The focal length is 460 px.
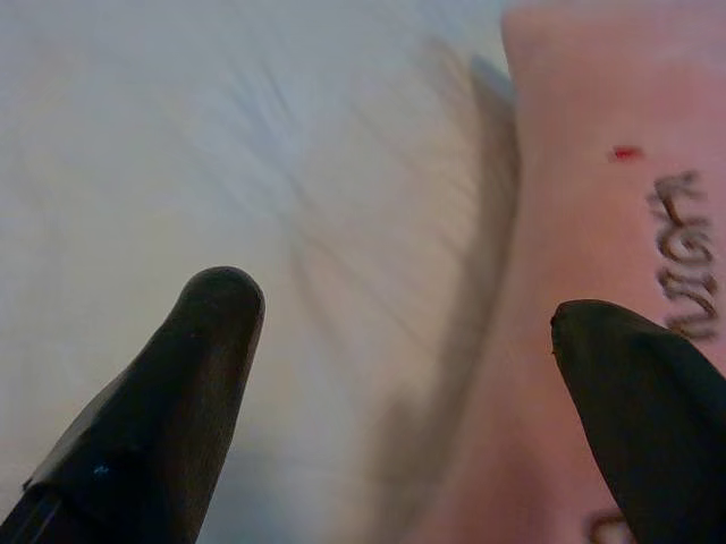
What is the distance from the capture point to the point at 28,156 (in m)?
0.173

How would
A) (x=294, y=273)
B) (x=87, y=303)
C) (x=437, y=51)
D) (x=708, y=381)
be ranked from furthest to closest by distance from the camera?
(x=437, y=51), (x=294, y=273), (x=87, y=303), (x=708, y=381)

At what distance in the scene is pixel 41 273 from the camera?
155 mm

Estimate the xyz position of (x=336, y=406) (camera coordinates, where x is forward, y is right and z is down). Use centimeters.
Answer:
(17.0, -1.1, 4.9)

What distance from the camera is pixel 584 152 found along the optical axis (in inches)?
8.41

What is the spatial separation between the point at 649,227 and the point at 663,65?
105mm

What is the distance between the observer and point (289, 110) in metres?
0.236

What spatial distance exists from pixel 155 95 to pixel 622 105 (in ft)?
0.716

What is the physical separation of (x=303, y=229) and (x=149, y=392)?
146 mm

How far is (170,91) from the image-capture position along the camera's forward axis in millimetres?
213

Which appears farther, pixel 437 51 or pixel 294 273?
pixel 437 51

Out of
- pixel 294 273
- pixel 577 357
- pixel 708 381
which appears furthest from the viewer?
pixel 294 273

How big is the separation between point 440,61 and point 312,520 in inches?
11.37

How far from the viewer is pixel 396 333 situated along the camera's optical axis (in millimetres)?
196

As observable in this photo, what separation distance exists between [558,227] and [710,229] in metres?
0.053

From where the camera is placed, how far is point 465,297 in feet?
0.718

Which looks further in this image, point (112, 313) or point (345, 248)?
point (345, 248)

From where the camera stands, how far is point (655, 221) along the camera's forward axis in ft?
0.587

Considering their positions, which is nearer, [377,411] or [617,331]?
[617,331]

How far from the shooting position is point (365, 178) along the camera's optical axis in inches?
9.21

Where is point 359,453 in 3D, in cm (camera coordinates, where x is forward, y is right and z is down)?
(16.4, -0.3, 6.4)

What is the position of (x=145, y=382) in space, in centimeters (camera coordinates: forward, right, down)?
(6.4, -3.1, 1.5)

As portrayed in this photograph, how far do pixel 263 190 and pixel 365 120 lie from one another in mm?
82
